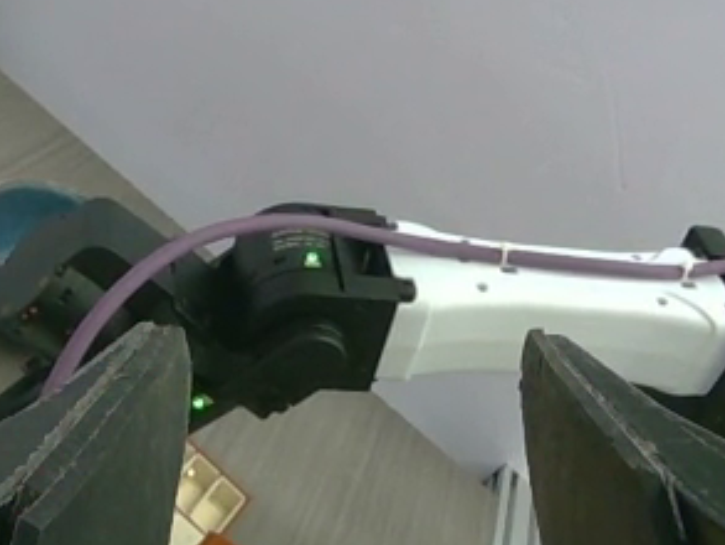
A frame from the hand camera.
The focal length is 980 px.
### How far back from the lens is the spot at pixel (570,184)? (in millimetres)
Around 896 millimetres

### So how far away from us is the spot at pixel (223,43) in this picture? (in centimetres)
Around 91.7 centimetres

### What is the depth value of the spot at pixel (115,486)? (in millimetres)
Around 105 millimetres

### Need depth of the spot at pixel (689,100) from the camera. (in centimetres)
Around 84.1 centimetres

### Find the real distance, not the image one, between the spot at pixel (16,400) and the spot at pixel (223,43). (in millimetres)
Around 538 millimetres

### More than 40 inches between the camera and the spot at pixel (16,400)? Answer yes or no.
No

